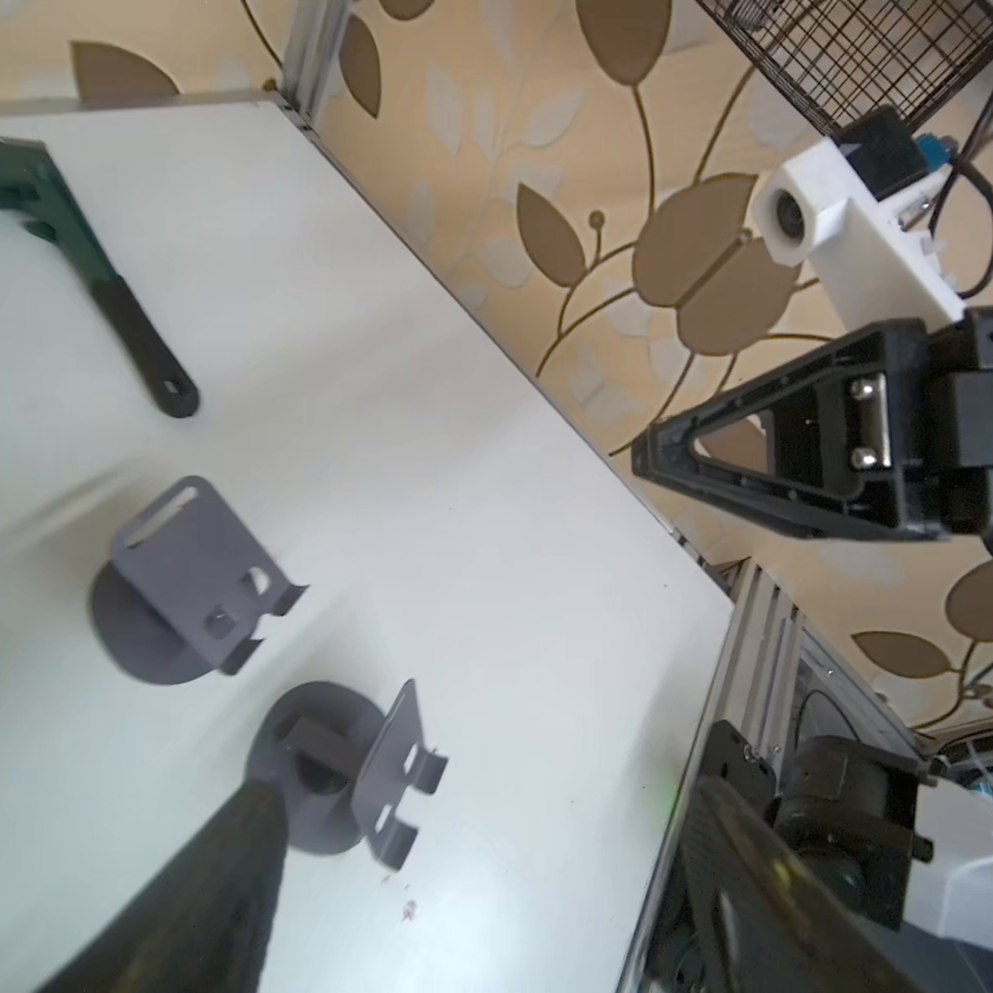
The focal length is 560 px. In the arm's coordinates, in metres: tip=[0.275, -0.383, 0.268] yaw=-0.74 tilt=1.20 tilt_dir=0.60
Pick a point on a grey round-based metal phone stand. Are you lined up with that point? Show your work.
Grey round-based metal phone stand: at (342, 756)
Going straight down, the gripper lands at: (223, 906)
Offset right in the image ≈ 0.039 m
Offset up in the image ≈ 0.063 m
Image right, in the arm's axes = (cos(yaw), sin(yaw)) = (cos(-0.74), sin(-0.74)) = (0.738, -0.674)
Image up, in the arm's axes = (-sin(yaw), cos(yaw)) = (0.674, 0.738)
Move = offset right · image right + offset up · image up = 0.039 · (0.738, -0.674) + 0.063 · (0.674, 0.738) = (0.071, 0.020) m
Goal = tip + move = (0.275, -0.383) + (0.071, 0.020) = (0.346, -0.363) m
Length of the move = √(0.071² + 0.020²) = 0.074 m
Lined up (within 0.02 m)? 0.074 ≥ 0.02, so no
